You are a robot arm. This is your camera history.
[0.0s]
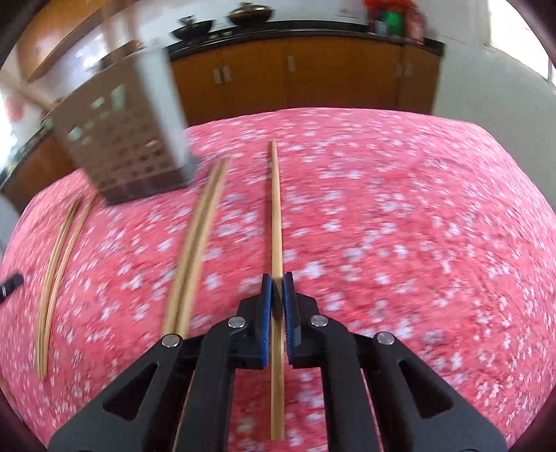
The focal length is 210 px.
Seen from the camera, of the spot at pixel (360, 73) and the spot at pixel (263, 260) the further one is the spot at pixel (360, 73).
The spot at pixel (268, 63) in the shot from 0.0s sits 1000 mm from the camera.
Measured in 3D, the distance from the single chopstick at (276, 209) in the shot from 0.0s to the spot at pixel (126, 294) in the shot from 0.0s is 139 mm.
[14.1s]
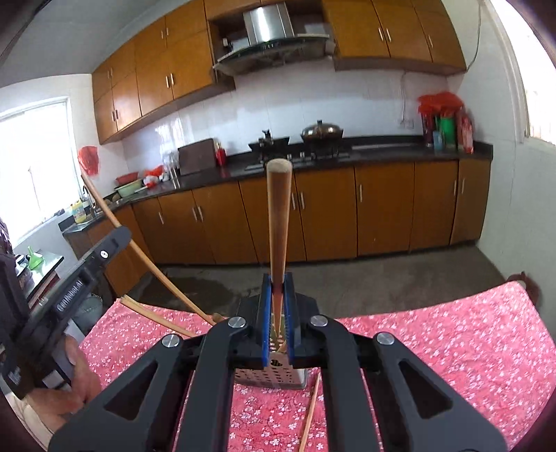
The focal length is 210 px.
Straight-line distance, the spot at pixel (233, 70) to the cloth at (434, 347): 1989 mm.
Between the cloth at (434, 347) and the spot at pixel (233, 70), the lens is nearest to the cloth at (434, 347).
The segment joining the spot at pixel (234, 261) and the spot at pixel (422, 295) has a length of 1439 mm.
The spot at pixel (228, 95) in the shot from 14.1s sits 1681 mm from the camera.
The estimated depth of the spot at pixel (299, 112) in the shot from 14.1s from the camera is 1661 mm.
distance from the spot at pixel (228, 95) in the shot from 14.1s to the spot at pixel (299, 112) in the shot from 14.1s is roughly 674 mm
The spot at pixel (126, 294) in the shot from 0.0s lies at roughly 131 mm from the camera.
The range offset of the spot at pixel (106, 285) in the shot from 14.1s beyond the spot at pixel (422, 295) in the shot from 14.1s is 277 mm.
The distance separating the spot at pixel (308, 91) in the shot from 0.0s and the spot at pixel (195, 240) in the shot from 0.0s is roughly 1350 mm.
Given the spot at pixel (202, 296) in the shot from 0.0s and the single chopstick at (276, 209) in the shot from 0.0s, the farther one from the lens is the single chopstick at (276, 209) in the shot from 0.0s.
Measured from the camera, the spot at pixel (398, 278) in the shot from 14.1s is 1285 mm away.
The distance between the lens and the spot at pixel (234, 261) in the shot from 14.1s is 1740 mm.
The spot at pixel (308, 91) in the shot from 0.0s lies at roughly 1163 mm from the camera.
